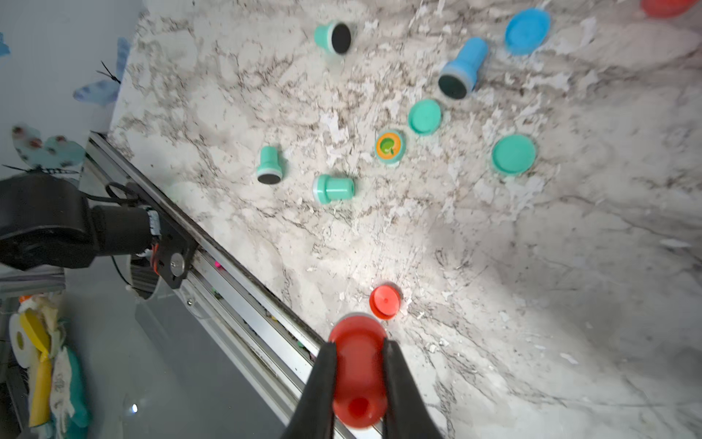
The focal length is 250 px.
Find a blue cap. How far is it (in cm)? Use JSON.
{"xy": [527, 28], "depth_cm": 17.3}
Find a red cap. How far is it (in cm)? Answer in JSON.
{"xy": [386, 297], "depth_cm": 20.8}
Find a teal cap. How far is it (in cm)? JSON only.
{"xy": [515, 150], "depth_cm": 17.2}
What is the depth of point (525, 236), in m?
0.172
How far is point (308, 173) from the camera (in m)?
0.257
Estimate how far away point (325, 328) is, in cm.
24.1
